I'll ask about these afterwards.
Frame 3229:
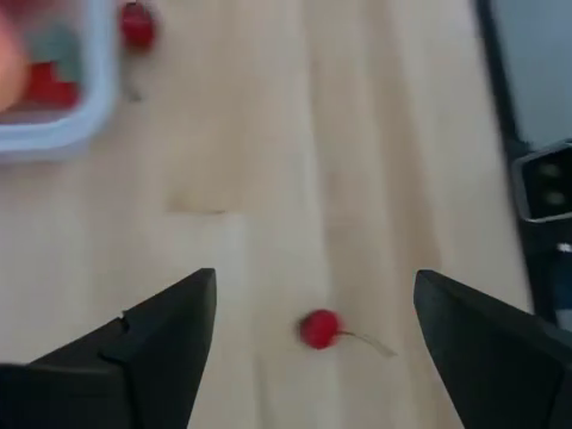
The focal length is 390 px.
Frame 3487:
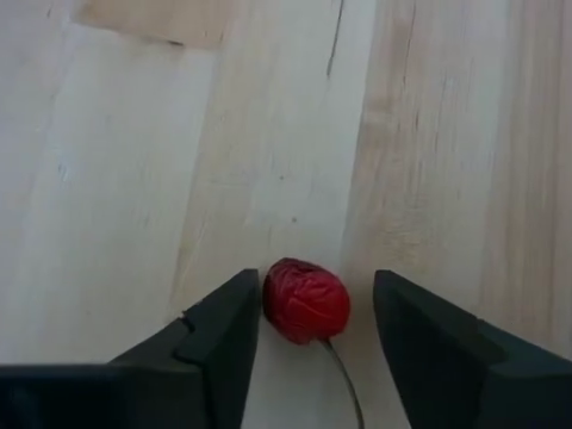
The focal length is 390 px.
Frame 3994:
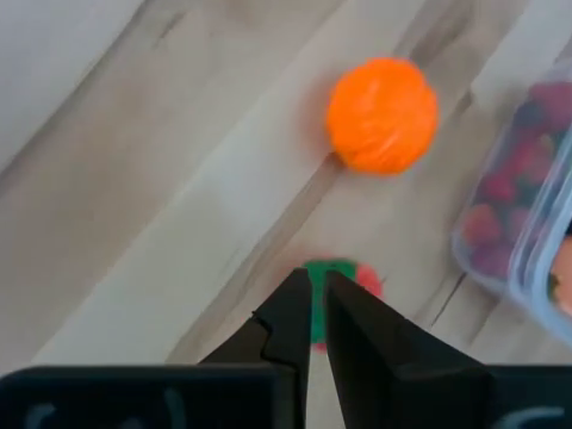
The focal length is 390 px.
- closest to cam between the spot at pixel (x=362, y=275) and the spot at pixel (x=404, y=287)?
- The spot at pixel (x=362, y=275).
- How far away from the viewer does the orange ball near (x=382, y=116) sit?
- 16.0 cm.
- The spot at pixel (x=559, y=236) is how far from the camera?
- 17.3 cm.
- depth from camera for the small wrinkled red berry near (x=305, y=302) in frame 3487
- 9.3 cm.
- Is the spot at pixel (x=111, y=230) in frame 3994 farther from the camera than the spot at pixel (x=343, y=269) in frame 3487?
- Yes.
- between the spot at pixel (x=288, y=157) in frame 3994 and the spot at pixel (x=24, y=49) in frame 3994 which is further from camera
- The spot at pixel (x=288, y=157) in frame 3994.
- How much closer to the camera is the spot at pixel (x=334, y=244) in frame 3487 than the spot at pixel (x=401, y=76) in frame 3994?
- 5.4 cm.
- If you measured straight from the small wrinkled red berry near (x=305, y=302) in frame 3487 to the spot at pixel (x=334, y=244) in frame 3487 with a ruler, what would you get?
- 2.2 cm.
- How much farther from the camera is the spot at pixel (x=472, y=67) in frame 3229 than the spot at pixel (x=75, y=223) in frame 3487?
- 18.1 cm.
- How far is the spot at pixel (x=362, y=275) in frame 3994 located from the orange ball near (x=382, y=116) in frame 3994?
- 6.9 cm.
